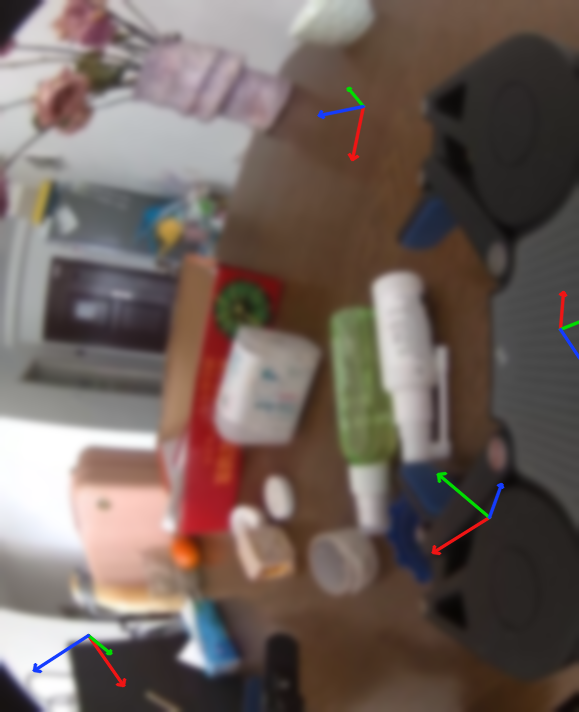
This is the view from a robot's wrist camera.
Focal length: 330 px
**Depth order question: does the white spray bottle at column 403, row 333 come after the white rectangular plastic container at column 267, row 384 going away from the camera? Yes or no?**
No

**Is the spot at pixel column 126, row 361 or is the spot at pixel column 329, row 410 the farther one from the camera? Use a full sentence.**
Between the spot at pixel column 126, row 361 and the spot at pixel column 329, row 410, the more distant from the lens is the spot at pixel column 126, row 361.

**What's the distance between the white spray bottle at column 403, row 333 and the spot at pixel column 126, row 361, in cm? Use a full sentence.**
The white spray bottle at column 403, row 333 and the spot at pixel column 126, row 361 are 448.3 cm apart.

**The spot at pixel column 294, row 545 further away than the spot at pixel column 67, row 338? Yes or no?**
No

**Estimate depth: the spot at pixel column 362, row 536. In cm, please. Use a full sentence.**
Measured from the camera, the spot at pixel column 362, row 536 is 18.8 cm away.

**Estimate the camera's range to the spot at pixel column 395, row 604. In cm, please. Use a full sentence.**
The camera's distance to the spot at pixel column 395, row 604 comes out to 16.0 cm.

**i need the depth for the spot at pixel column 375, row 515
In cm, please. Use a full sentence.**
Seen from the camera, the spot at pixel column 375, row 515 lies at a depth of 16.4 cm.

